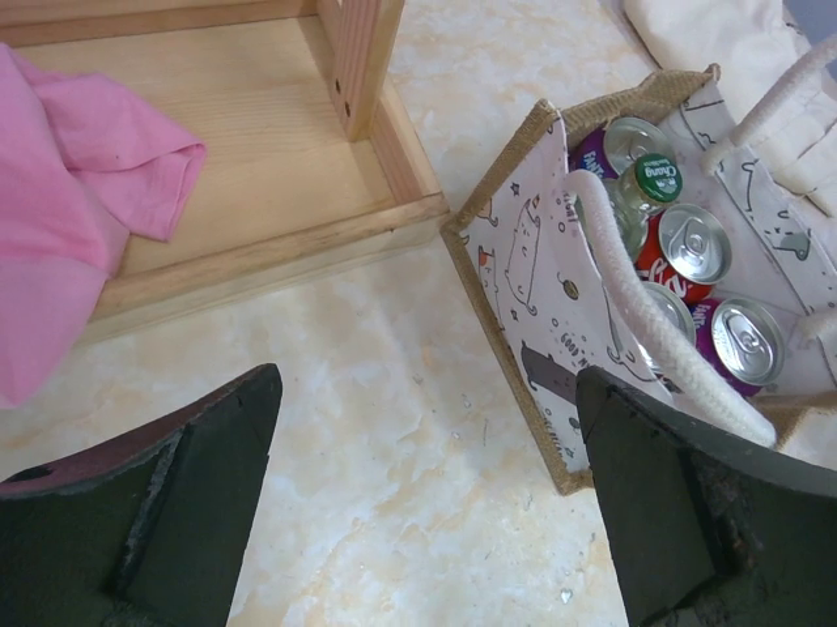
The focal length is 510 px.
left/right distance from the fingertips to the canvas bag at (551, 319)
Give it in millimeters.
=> Approximately 71 millimeters right.
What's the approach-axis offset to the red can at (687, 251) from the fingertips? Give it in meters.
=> The red can at (687, 251): 0.147 meters.
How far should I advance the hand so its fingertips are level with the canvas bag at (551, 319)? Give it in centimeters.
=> Close to 10.7 centimeters.
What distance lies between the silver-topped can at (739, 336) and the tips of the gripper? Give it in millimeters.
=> Estimated at 238 millimeters.
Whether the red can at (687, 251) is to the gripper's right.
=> yes
